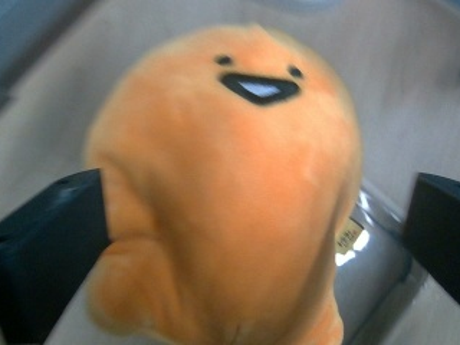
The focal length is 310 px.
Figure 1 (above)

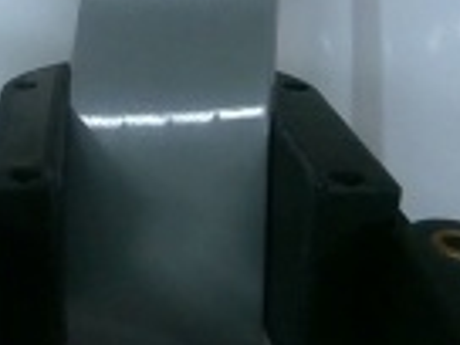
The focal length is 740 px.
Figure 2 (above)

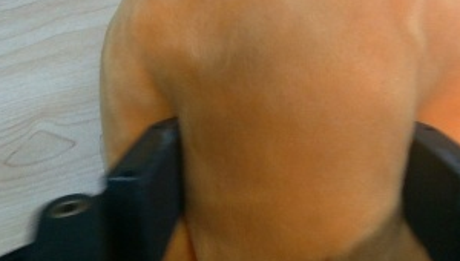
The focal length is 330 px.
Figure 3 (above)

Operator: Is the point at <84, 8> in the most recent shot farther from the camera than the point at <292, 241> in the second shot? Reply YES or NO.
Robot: YES
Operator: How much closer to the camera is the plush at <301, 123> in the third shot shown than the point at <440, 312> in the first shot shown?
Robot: 0.114 m
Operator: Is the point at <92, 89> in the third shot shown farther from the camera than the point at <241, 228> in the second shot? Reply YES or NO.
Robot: YES
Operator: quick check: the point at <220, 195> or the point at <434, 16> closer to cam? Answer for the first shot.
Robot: the point at <220, 195>
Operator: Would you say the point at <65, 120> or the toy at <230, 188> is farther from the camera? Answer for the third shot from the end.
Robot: the point at <65, 120>
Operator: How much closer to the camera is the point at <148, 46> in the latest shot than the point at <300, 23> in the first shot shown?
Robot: 0.135 m
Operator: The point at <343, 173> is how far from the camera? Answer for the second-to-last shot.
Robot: 0.081 m
